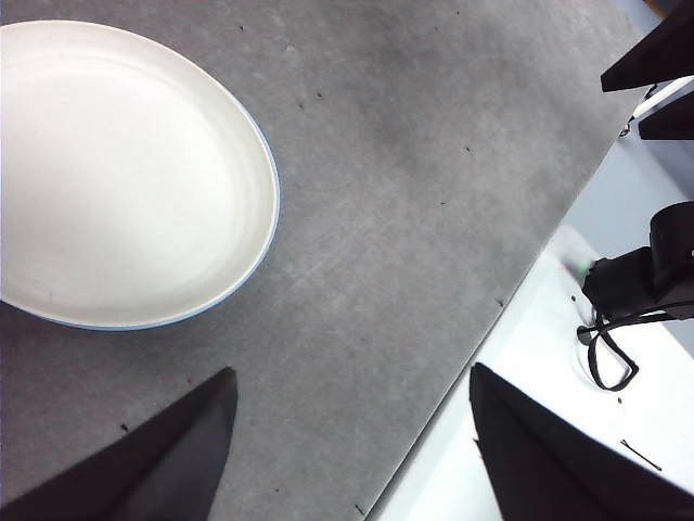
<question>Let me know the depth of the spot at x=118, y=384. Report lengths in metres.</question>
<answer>0.288 metres</answer>
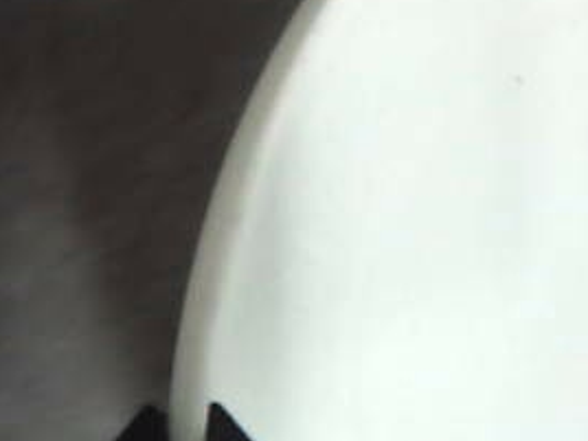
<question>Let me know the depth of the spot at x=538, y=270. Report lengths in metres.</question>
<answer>0.166 metres</answer>
